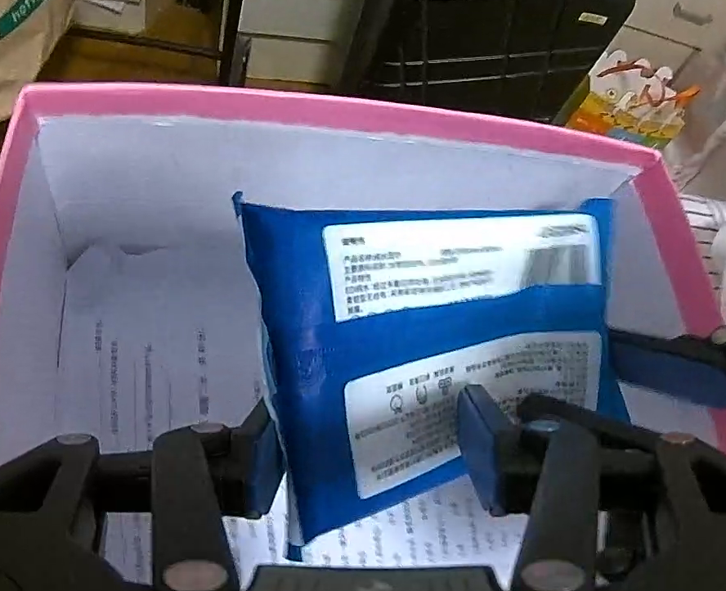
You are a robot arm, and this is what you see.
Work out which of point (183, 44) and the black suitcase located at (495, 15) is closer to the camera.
The black suitcase located at (495, 15)
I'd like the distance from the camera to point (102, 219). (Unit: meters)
0.192 m
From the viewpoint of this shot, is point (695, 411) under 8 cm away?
No
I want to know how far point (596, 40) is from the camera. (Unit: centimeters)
78.9 cm
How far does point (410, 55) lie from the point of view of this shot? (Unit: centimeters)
79.6 cm
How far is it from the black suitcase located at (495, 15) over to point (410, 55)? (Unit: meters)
0.132 m
